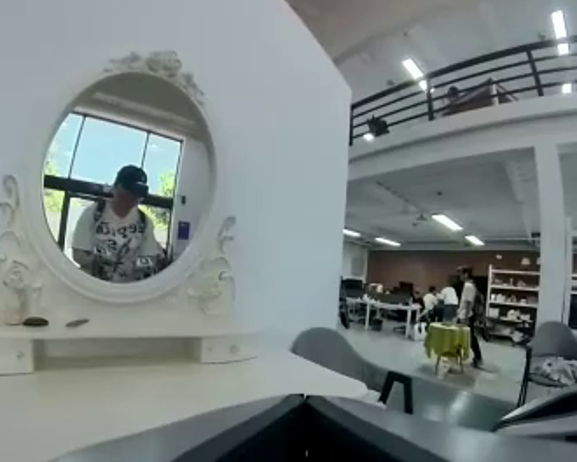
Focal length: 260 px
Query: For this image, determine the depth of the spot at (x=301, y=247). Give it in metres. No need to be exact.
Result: About 1.03 m
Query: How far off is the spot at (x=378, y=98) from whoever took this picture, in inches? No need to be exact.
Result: About 130 in
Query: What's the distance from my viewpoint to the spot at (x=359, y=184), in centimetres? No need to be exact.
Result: About 347 cm
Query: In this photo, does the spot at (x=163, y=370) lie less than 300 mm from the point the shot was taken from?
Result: No
